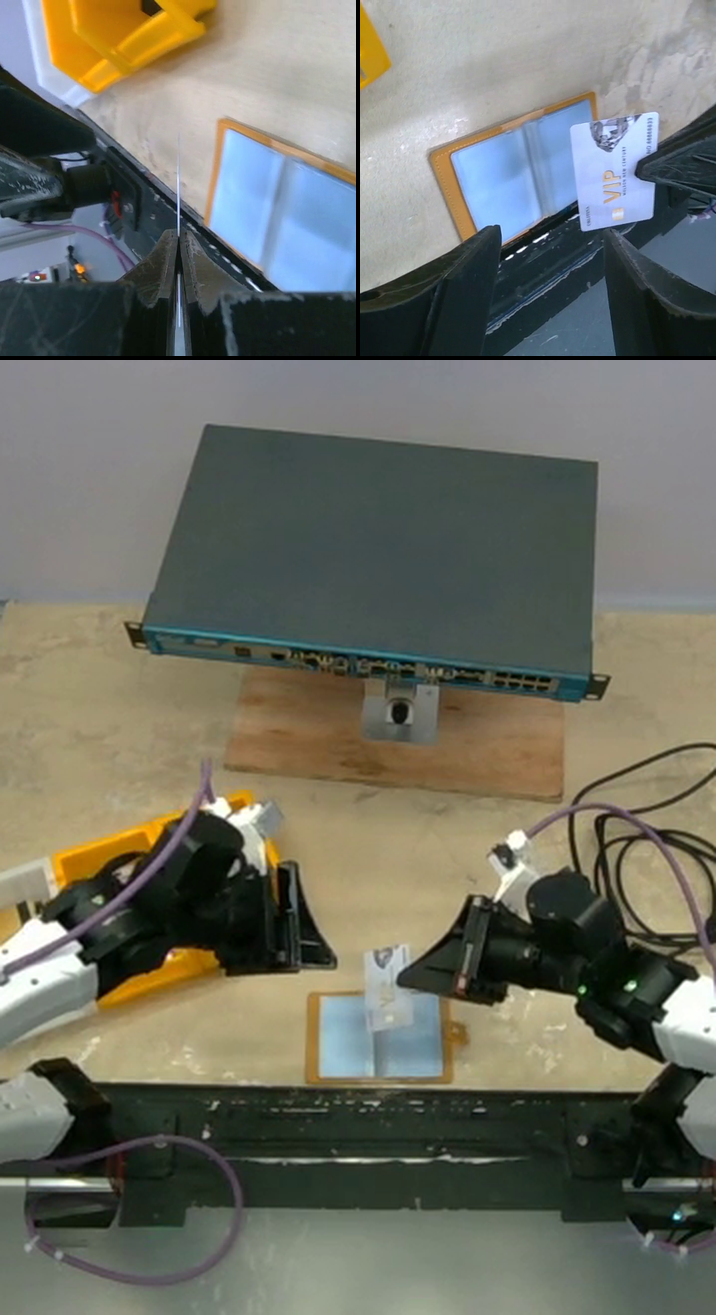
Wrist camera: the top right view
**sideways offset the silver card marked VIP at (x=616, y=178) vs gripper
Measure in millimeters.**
39 millimeters right

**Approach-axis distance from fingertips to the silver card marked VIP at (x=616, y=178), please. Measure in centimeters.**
5.7 centimeters

